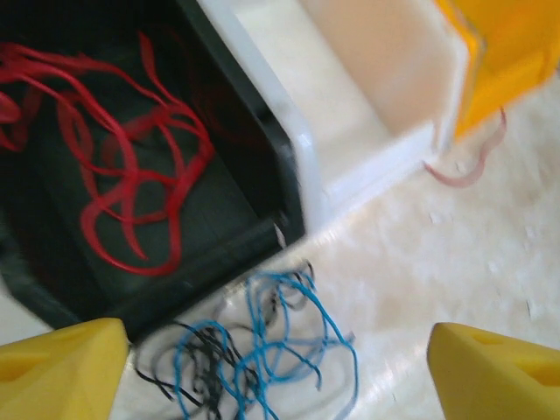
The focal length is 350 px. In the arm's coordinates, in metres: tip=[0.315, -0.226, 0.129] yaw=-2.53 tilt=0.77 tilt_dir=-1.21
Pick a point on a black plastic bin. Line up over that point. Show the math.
Black plastic bin: at (243, 200)
Going straight down, the gripper lands at: (229, 324)
Error right in the picture: about 0.005 m
Error up in the picture: about 0.075 m
Picture right, in the arm's axes = (cos(yaw), sin(yaw)) = (cos(-2.53), sin(-2.53)) = (-0.819, -0.574)
Picture up, in the arm's axes = (-sin(yaw), cos(yaw)) = (0.574, -0.819)
Move = error right * picture right + error up * picture up = 0.005 * (-0.819, -0.574) + 0.075 * (0.574, -0.819) = (0.039, -0.064) m
Target = tip + move = (0.315, -0.226) + (0.039, -0.064) = (0.354, -0.290) m
Length of the move = sqrt(0.039^2 + (-0.064)^2) = 0.075 m
Lined up to begin with (within 0.02 m)? 0.075 >= 0.02, so no
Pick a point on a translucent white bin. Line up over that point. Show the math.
Translucent white bin: at (360, 78)
Going straight down, the gripper lands at: (229, 324)
Error right in the picture: about 0.085 m
Error up in the picture: about 0.172 m
Picture right, in the arm's axes = (cos(yaw), sin(yaw)) = (cos(-2.53), sin(-2.53)) = (-0.819, -0.574)
Picture up, in the arm's axes = (-sin(yaw), cos(yaw)) = (0.574, -0.819)
Move = error right * picture right + error up * picture up = 0.085 * (-0.819, -0.574) + 0.172 * (0.574, -0.819) = (0.029, -0.190) m
Target = tip + move = (0.315, -0.226) + (0.029, -0.190) = (0.344, -0.416) m
Length of the move = sqrt(0.029^2 + (-0.190)^2) = 0.192 m
Lined up to begin with (within 0.02 m)? 0.192 >= 0.02, so no
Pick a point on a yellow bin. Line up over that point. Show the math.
Yellow bin: at (510, 35)
Going straight down, the gripper lands at: (229, 324)
Error right in the picture: about 0.204 m
Error up in the picture: about 0.216 m
Picture right, in the arm's axes = (cos(yaw), sin(yaw)) = (cos(-2.53), sin(-2.53)) = (-0.819, -0.574)
Picture up, in the arm's axes = (-sin(yaw), cos(yaw)) = (0.574, -0.819)
Move = error right * picture right + error up * picture up = 0.204 * (-0.819, -0.574) + 0.216 * (0.574, -0.819) = (-0.043, -0.294) m
Target = tip + move = (0.315, -0.226) + (-0.043, -0.294) = (0.272, -0.520) m
Length of the move = sqrt((-0.043)^2 + (-0.294)^2) = 0.297 m
Lined up to begin with (within 0.02 m)? 0.297 >= 0.02, so no
